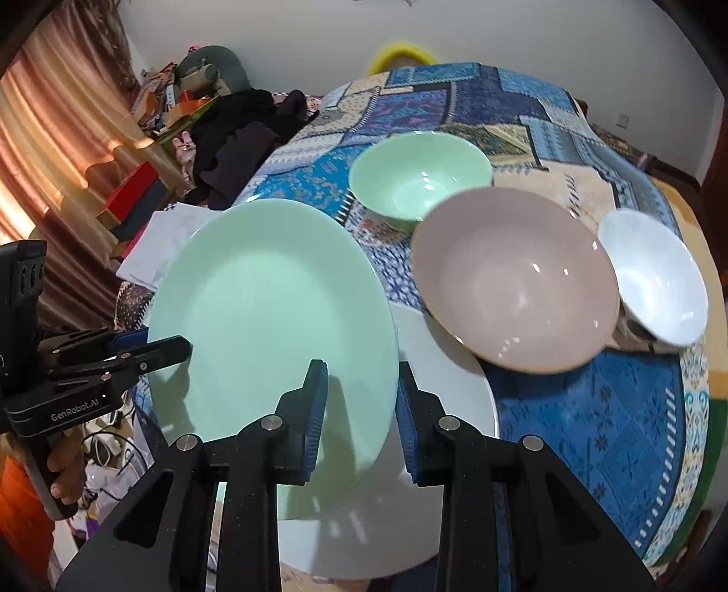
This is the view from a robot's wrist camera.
front-most of the white plate at x=398, y=516, pixel x=458, y=534	pixel x=458, y=534
pixel x=427, y=413 vs pixel x=329, y=391 farther	pixel x=329, y=391
distance from camera to pixel x=583, y=392 (metres)	0.14
the white plate at x=398, y=516 to pixel x=386, y=372 straight line (metres)	0.11
pixel x=458, y=534 / pixel x=583, y=392 distance (metres)	0.18
